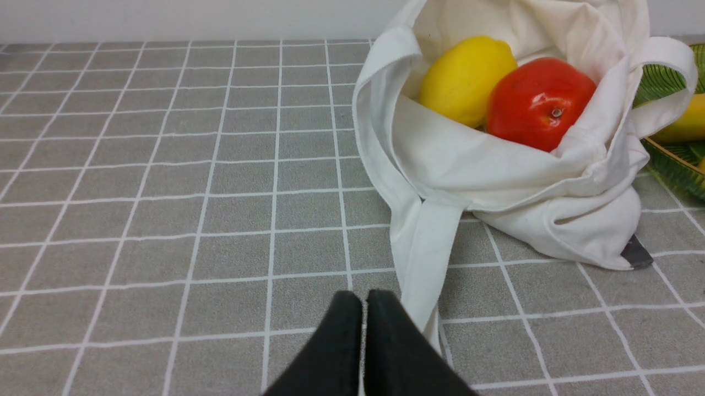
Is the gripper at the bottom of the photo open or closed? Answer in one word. Closed
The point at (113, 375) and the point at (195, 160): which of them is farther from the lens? The point at (195, 160).
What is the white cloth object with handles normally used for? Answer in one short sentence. It is used for carrying things such as groceries.
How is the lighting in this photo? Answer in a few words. Bright enough, fairly even
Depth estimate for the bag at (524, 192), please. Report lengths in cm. ~30.0 cm.
